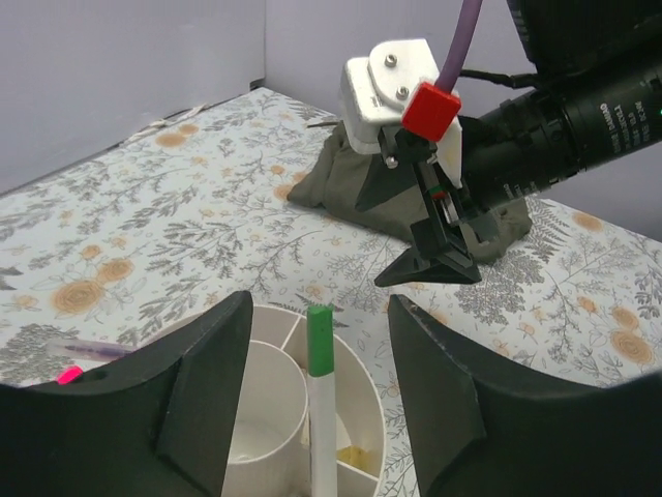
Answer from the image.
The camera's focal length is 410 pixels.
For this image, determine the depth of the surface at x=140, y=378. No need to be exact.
~3 inches.
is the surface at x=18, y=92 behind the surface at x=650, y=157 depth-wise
No.
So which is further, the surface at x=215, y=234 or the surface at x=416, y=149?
The surface at x=215, y=234.
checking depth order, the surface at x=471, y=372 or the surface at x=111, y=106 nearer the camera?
The surface at x=471, y=372.
